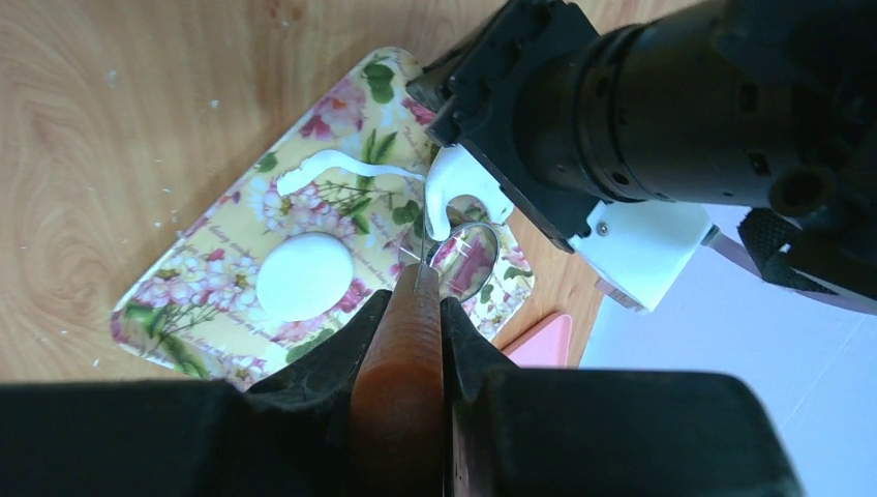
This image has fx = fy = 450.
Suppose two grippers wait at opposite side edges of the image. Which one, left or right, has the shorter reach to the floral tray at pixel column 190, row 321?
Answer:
left
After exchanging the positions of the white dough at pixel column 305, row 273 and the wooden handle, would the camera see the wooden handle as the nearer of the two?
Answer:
no
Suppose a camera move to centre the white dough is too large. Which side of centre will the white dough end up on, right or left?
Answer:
right
